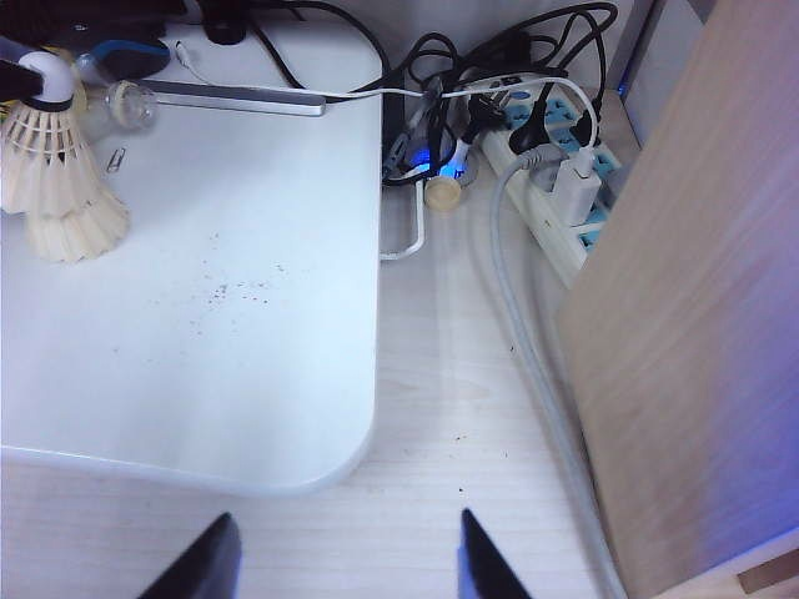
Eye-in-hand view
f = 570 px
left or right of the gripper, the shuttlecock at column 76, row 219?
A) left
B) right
A) left

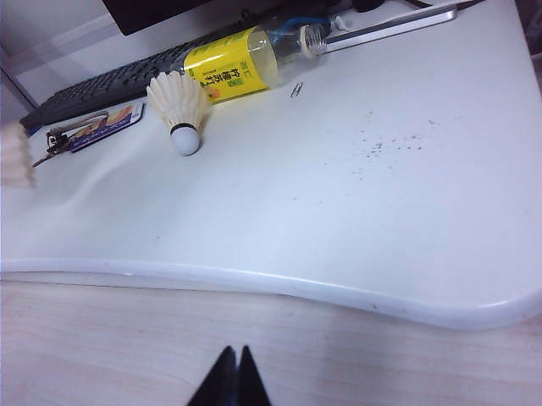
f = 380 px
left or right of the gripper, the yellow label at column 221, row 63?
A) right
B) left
B) left

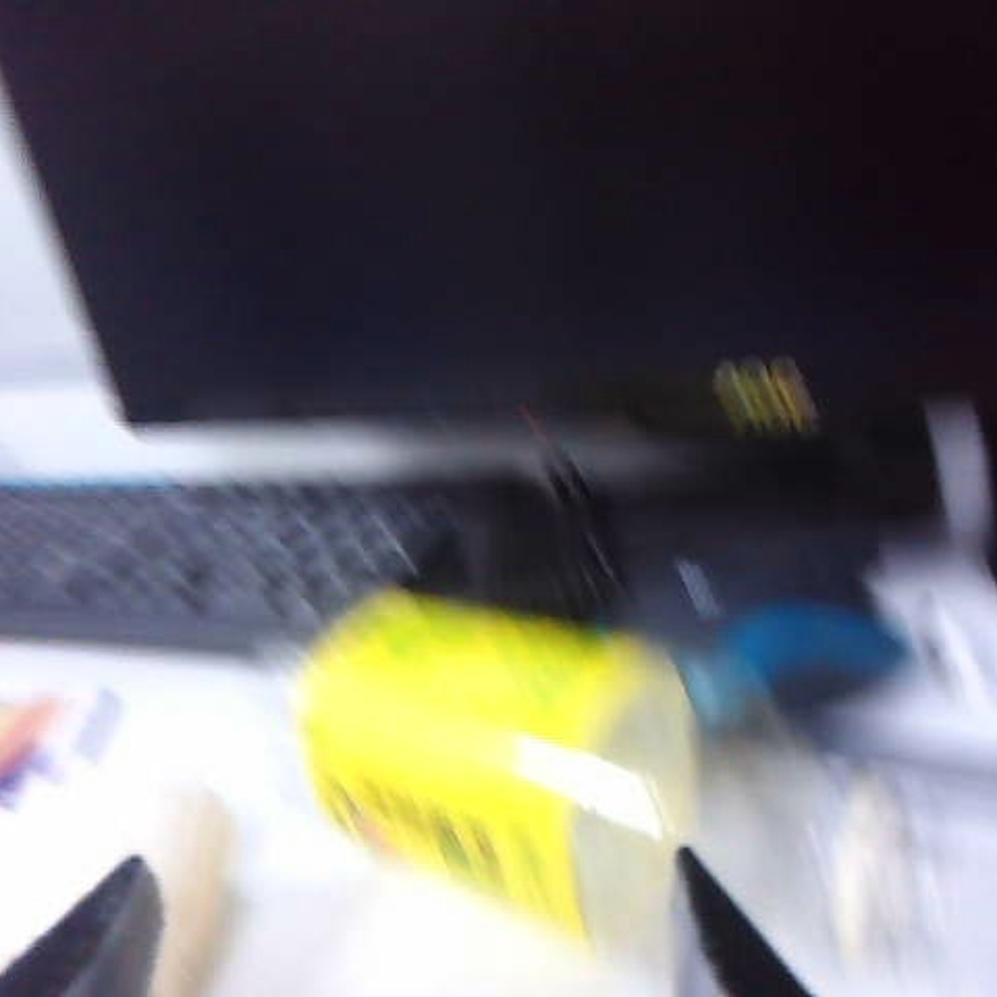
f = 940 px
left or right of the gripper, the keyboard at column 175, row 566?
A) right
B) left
B) left

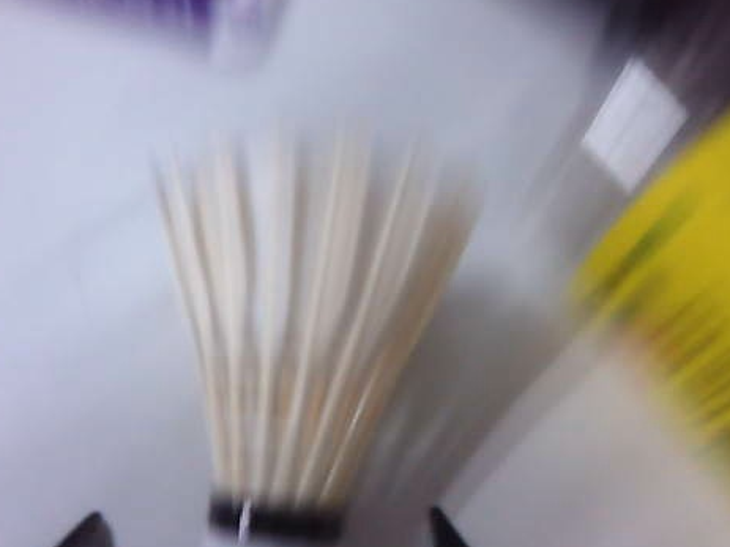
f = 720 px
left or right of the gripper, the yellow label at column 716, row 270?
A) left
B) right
B) right

